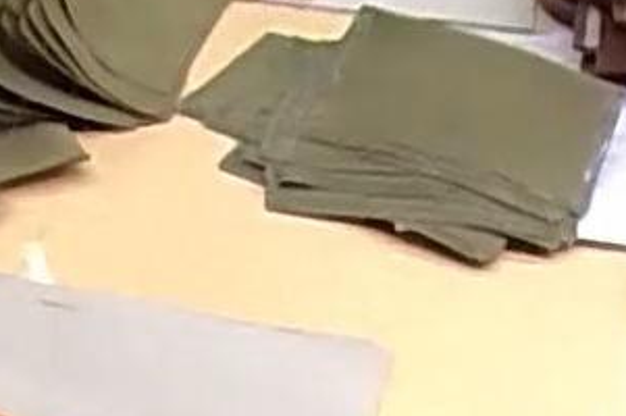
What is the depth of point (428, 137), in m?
0.76
